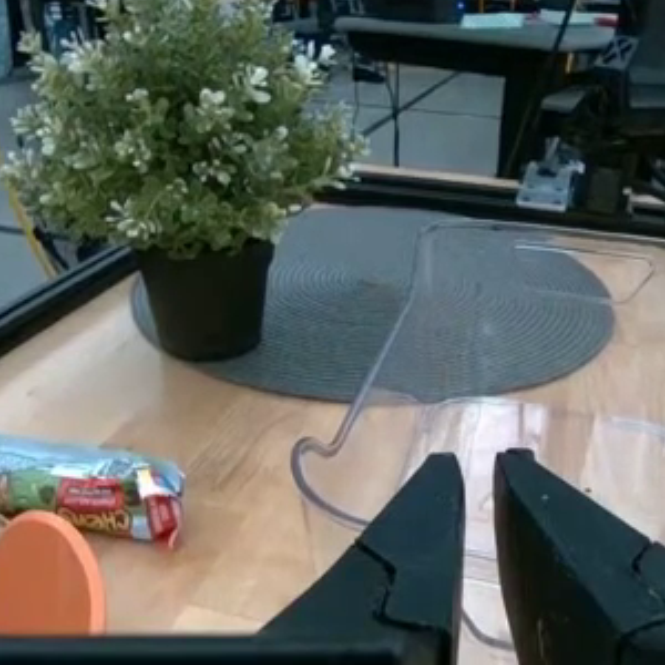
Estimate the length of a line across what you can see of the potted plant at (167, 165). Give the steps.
Real span ≈ 14.7 cm
Endpoints: (91, 240), (293, 45)
Span in pixels = √((293 - 91)² + (240 - 45)²) = 281 px
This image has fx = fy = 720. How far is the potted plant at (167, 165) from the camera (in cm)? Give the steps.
Depth = focal length · real span / span in pixels = 720 · 14.7 / 281 = 37.7 cm
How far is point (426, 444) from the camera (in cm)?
40.1
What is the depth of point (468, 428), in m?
0.42
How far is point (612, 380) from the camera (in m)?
0.47
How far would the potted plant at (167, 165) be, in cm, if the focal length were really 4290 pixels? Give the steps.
Depth = focal length · real span / span in pixels = 4290 · 14.7 / 281 = 224.4 cm
